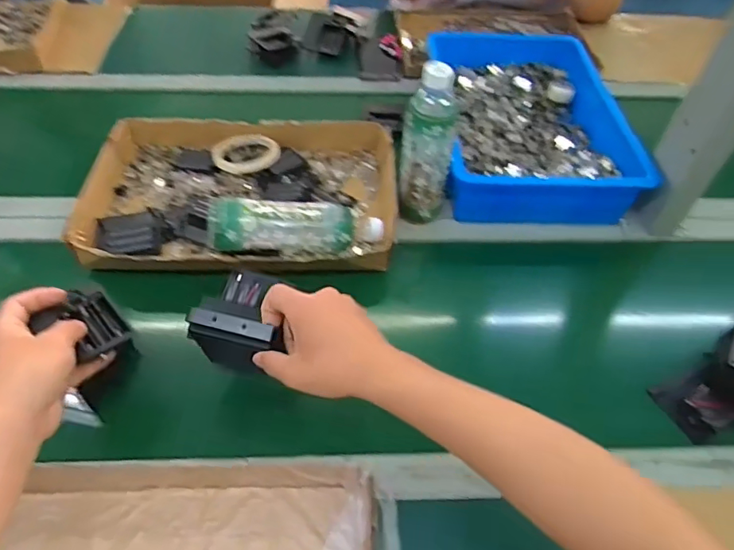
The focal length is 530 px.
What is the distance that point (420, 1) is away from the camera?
1266 millimetres

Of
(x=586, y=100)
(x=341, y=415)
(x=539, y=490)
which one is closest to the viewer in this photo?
(x=539, y=490)

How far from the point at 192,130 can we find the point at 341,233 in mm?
353

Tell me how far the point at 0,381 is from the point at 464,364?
3.970ft

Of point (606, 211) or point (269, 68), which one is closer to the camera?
point (606, 211)

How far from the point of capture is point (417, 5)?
50.19 inches

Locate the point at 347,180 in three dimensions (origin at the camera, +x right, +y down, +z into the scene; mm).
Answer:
(-30, -145, 808)

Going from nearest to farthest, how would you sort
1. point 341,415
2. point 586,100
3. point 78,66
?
point 341,415 < point 586,100 < point 78,66

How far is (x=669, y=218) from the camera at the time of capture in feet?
2.388

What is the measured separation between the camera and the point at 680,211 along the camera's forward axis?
72.1cm

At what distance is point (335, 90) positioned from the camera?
1.035 m

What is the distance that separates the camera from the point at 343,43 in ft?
3.457

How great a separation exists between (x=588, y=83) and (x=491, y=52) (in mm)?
199

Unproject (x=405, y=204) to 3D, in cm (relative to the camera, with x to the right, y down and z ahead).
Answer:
(5.3, -9.9, 73.6)

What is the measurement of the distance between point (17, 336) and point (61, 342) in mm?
37

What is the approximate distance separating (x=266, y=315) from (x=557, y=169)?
508mm

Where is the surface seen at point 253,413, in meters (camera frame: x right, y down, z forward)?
(-0.136, 0.166, 0.626)

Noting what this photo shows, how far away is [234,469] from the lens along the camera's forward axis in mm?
489

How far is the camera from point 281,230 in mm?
646

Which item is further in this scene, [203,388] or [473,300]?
[473,300]

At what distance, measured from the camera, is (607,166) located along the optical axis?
77.7 cm

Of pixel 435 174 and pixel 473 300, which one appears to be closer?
pixel 435 174

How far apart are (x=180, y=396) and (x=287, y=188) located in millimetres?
325
